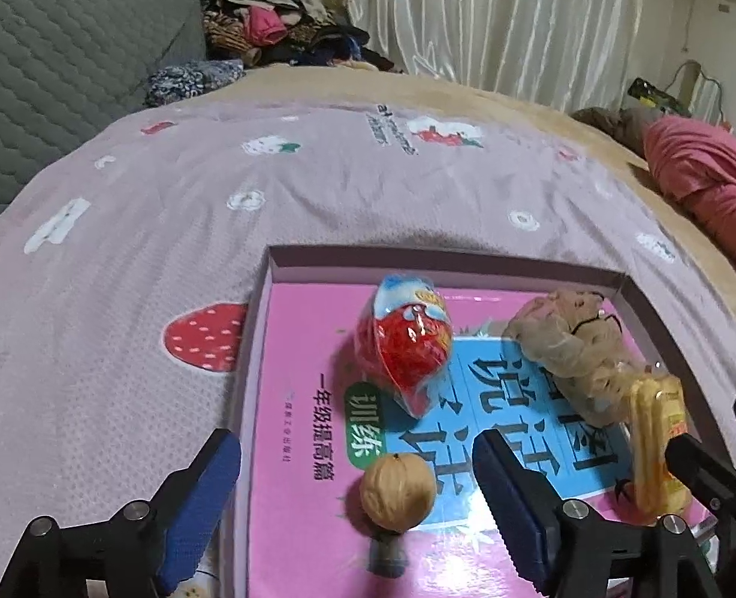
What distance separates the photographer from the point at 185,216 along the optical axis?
29.7 centimetres

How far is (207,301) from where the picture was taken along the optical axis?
0.230m

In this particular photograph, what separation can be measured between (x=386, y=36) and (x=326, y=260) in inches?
86.41

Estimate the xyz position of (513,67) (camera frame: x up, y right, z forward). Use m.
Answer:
(1.587, 0.977, 2.003)

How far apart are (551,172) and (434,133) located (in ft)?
0.636

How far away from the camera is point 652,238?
40.8 cm

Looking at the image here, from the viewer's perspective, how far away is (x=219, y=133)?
45.9 centimetres

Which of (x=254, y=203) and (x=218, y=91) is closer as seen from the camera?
(x=254, y=203)

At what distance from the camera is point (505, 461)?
0.087 metres

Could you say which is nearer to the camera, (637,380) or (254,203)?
(637,380)

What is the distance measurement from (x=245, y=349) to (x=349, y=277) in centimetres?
9.7

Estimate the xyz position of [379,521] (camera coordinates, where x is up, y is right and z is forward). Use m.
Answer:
(-0.092, 0.005, 0.134)

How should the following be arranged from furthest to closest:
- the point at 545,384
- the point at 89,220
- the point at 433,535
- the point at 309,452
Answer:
the point at 89,220, the point at 545,384, the point at 309,452, the point at 433,535

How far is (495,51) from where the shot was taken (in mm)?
1921

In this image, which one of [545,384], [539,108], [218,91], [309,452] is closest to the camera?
[309,452]

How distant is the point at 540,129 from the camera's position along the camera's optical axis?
840 millimetres

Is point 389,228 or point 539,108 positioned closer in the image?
point 389,228

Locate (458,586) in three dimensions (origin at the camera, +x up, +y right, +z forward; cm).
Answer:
(-12.5, 4.1, 12.3)

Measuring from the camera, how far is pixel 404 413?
0.619ft

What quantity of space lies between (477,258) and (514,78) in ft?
8.245

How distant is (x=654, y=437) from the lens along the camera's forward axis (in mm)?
145

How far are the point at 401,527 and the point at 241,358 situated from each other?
0.364ft

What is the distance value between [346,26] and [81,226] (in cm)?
194.0
